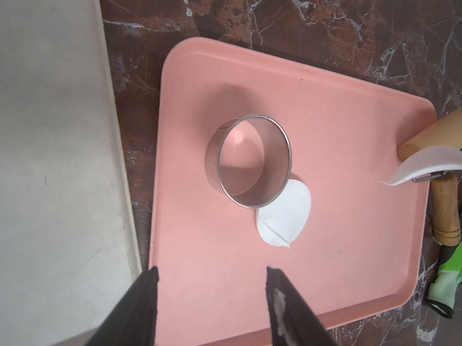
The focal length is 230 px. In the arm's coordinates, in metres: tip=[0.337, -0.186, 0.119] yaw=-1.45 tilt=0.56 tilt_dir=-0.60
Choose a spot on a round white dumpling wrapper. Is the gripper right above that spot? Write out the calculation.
Round white dumpling wrapper: at (280, 218)
Spot straight below the gripper: (164, 212)
Gap right in the image: about 0.118 m
Gap up in the image: about -0.018 m
Image right, in the arm's axes = (cos(yaw), sin(yaw)) = (cos(-1.45), sin(-1.45)) = (0.121, -0.993)
Image up, in the arm's axes = (-sin(yaw), cos(yaw)) = (0.993, 0.121)
Move = gap right * image right + gap up * image up = 0.118 * (0.121, -0.993) + (-0.018) * (0.993, 0.121) = (-0.004, -0.119) m
Target = tip + move = (0.337, -0.186) + (-0.004, -0.119) = (0.333, -0.305) m
Length of the move = sqrt((-0.004)^2 + (-0.119)^2) = 0.119 m
Lined up (within 0.02 m)? 0.119 >= 0.02, so no
